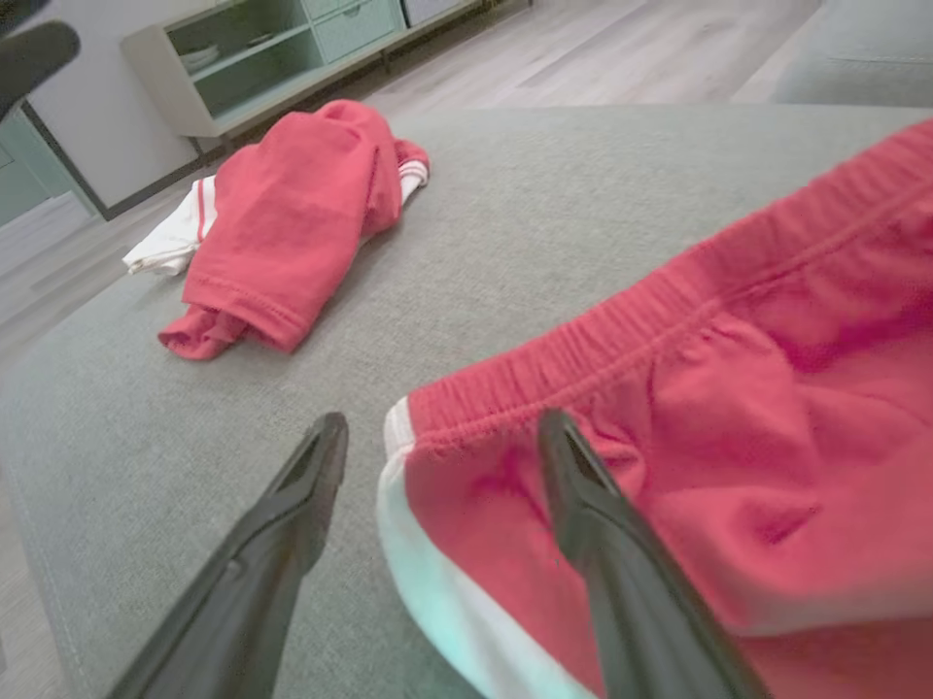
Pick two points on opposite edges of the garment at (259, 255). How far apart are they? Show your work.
True span: about 18.8 cm
Opposite edges: (180, 355), (375, 111)
Apparent span = sqrt((375 - 180)^2 + (355 - 111)^2) = 312 px
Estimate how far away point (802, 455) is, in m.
0.103
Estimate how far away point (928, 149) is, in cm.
10.7
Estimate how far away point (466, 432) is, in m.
0.115
